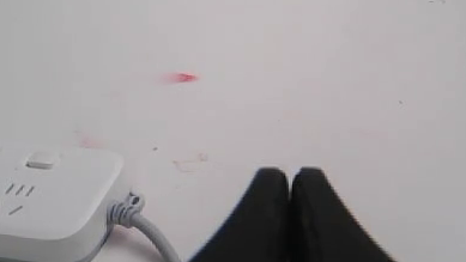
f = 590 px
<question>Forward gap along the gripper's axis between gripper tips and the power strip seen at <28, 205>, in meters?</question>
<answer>~0.177 m</answer>
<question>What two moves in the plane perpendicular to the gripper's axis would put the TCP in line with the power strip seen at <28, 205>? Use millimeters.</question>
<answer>left: 136 mm and down: 104 mm</answer>
